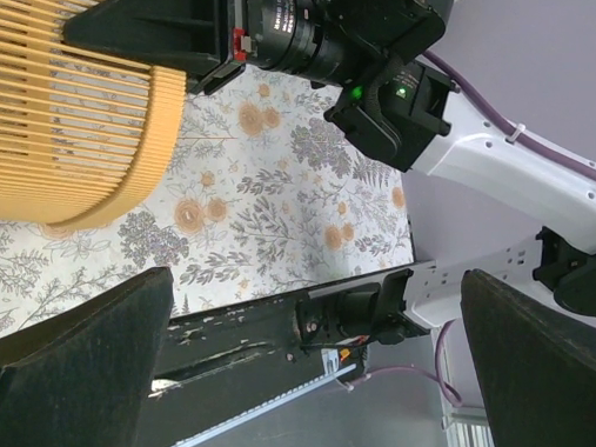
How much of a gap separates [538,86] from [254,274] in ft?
1.929

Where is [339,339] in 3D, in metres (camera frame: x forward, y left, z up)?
(0.717, -0.059, -0.163)

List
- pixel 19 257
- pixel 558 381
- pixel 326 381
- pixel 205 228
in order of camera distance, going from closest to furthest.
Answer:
pixel 558 381
pixel 19 257
pixel 205 228
pixel 326 381

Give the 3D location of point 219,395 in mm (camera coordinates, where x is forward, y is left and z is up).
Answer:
(581, 88, -194)

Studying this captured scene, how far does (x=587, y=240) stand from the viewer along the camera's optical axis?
1.344ft

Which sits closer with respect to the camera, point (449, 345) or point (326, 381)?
point (326, 381)

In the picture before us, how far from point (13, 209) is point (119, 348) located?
23.0cm

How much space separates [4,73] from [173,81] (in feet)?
0.279

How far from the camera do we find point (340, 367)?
741 millimetres

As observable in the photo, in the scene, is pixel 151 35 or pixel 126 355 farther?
pixel 151 35

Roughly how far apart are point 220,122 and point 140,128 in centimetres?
35.2

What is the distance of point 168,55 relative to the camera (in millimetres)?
284

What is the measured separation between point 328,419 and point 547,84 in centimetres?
64.8

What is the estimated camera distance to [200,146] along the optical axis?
612 mm

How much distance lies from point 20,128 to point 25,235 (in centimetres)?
22.3

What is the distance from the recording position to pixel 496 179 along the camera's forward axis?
392mm

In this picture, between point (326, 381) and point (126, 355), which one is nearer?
point (126, 355)

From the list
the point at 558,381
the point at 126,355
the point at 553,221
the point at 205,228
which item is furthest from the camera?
the point at 205,228

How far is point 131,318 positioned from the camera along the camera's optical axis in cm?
12.1

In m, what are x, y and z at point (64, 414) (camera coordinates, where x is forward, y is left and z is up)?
(0.091, 0.041, -0.033)

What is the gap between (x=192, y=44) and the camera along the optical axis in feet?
0.956

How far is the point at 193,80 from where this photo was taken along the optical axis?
0.311 meters

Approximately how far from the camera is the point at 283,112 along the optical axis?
28.90 inches
